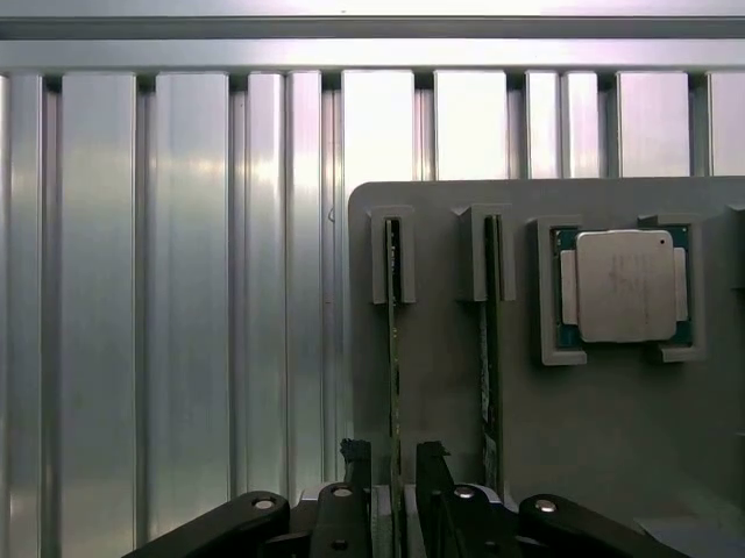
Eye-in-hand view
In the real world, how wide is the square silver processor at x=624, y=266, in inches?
1.5 in.
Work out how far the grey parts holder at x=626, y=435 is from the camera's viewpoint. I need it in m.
0.186 m.
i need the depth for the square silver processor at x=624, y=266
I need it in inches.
6.9 in.
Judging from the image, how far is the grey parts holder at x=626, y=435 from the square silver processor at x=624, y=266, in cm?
7.0 cm.
